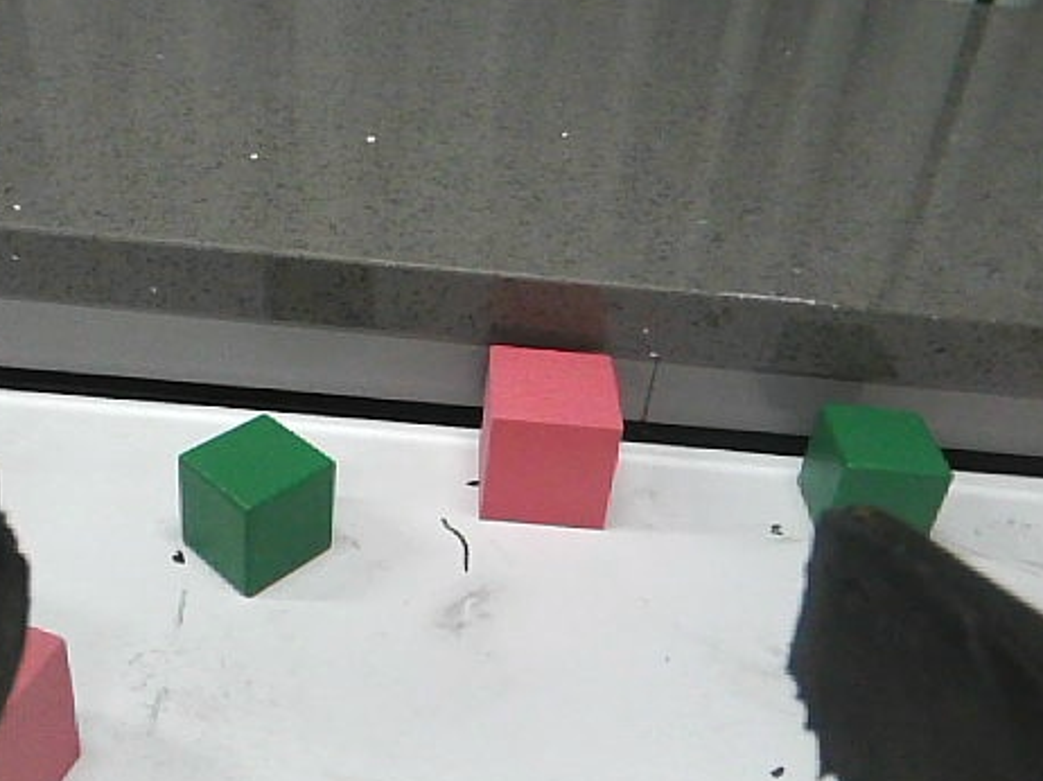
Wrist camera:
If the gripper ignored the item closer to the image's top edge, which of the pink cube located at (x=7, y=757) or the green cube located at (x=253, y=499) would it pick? the pink cube
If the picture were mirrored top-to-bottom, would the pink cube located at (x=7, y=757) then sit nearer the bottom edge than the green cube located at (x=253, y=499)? no
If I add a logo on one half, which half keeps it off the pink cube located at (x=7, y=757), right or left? right
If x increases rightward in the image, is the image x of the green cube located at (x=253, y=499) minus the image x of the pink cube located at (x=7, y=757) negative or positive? positive
